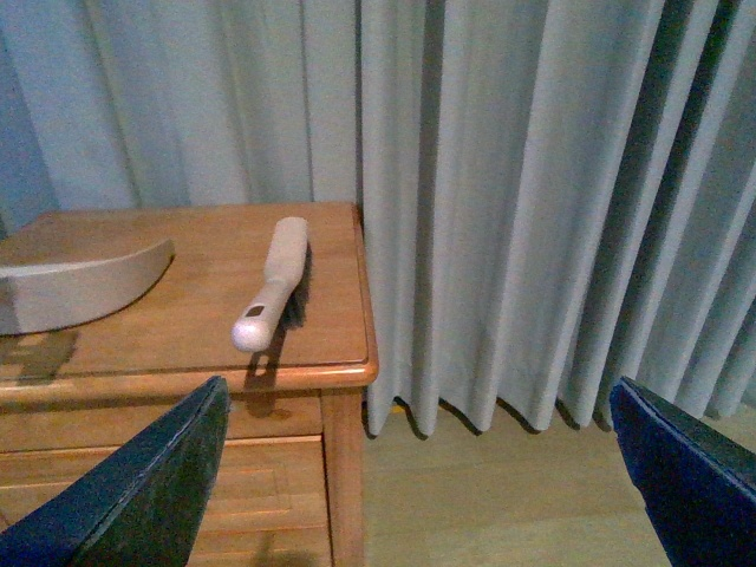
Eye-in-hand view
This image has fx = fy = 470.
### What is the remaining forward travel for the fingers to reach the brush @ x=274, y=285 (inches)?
10.6

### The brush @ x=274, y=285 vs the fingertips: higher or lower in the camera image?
higher

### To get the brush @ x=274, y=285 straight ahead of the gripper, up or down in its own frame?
down

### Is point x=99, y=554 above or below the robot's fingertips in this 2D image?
below

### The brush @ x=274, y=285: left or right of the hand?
left

